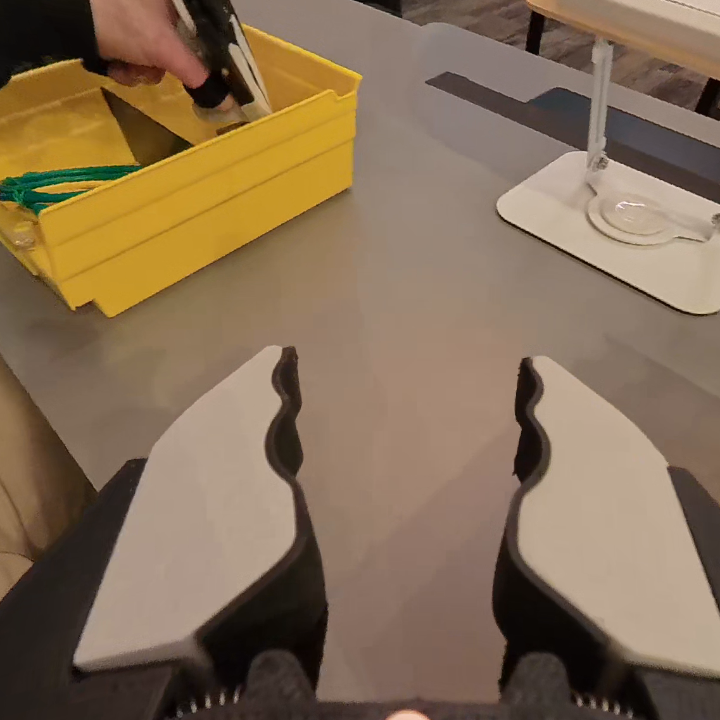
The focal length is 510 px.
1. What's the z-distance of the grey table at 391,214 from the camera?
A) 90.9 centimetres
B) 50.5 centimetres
B
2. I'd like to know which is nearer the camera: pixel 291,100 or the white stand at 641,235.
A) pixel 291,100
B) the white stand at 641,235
B
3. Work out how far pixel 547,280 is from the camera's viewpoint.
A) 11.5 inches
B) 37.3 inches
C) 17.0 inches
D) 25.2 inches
C
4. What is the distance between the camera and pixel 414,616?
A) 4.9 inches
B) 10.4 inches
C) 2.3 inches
B
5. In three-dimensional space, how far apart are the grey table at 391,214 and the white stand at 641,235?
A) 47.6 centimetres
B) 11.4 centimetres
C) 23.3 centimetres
C
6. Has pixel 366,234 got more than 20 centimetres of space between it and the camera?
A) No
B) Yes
B
